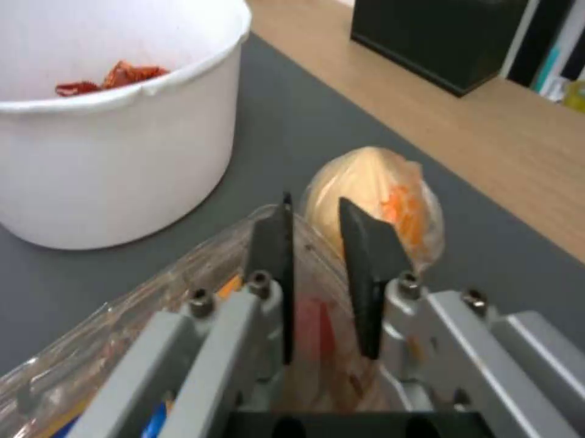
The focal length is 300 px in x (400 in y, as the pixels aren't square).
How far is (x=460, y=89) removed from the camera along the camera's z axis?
39.0cm

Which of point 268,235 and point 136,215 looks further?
point 136,215

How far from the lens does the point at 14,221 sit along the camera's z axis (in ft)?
0.62

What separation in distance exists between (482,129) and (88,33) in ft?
1.40

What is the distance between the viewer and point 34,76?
26.8cm

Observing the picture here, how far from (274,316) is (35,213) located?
7.28 inches

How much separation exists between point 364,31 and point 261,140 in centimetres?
28.7

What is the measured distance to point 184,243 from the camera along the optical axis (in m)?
0.21

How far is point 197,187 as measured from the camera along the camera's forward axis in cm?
22.7

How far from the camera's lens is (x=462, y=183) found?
26.9 centimetres

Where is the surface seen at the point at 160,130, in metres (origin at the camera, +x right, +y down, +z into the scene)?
(-0.080, -0.039, 0.179)

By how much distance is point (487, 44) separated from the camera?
15.20 inches

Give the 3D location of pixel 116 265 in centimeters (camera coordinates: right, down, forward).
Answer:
(-11.8, 2.4, 19.8)

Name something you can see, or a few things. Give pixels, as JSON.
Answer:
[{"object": "tray", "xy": [122, 340]}]

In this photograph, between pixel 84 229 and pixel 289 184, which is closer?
pixel 84 229

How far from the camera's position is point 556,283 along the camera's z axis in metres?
0.21

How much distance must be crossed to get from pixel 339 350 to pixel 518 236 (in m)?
0.17

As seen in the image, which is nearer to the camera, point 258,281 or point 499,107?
point 258,281
